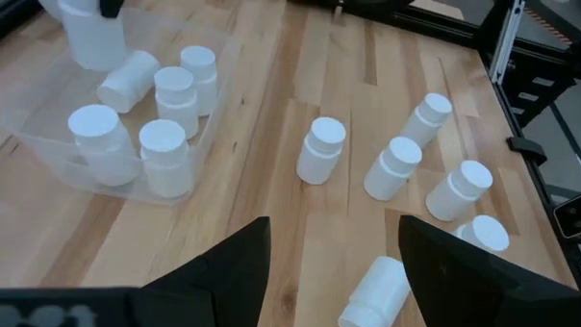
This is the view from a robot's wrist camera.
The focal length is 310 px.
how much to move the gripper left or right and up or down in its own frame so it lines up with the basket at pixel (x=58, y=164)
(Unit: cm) Move 22.2 centimeters left and 2.4 centimeters down.
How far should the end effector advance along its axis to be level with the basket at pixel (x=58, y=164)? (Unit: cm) Still 14.9 centimeters.
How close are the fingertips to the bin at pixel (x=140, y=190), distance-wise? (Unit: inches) Estimated at 9.6 inches.
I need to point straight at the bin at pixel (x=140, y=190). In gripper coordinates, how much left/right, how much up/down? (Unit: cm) Move 16.7 centimeters left and 5.5 centimeters down.
